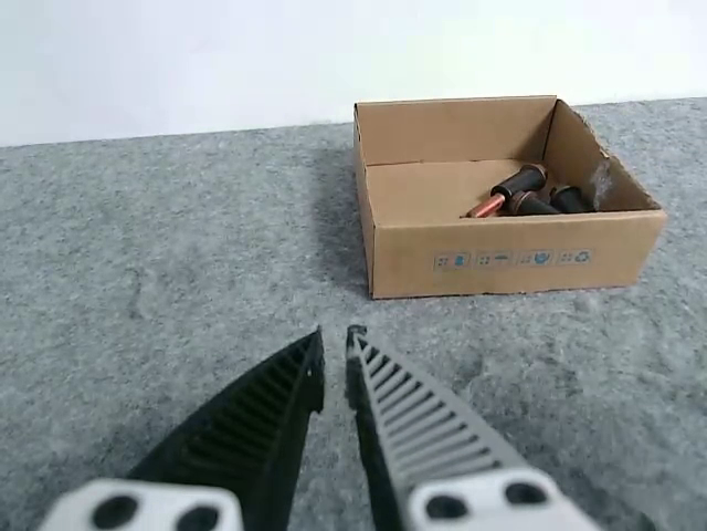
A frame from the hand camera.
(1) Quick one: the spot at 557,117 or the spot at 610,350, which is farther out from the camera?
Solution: the spot at 557,117
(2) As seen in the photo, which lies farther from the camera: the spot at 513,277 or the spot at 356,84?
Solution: the spot at 356,84
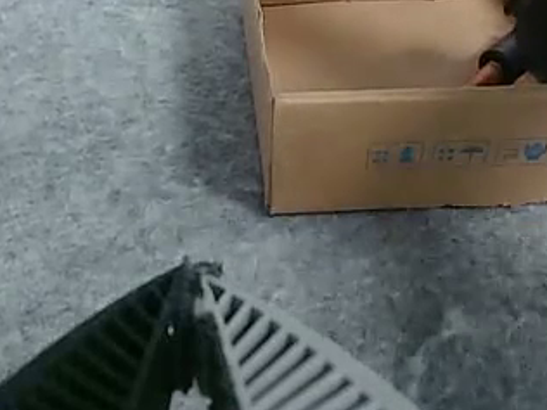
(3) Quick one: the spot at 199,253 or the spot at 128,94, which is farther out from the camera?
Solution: the spot at 128,94
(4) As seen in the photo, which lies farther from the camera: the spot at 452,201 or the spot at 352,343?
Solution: the spot at 452,201
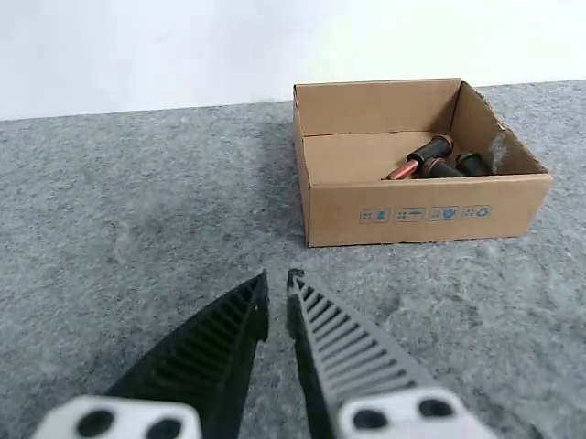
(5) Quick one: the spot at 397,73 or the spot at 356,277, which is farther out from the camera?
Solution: the spot at 397,73
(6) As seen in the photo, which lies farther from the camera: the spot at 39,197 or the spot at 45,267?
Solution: the spot at 39,197
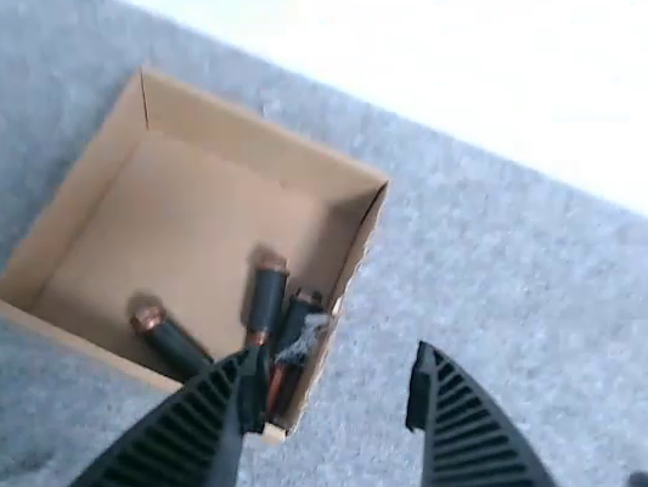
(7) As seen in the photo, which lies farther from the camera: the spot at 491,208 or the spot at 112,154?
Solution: the spot at 491,208
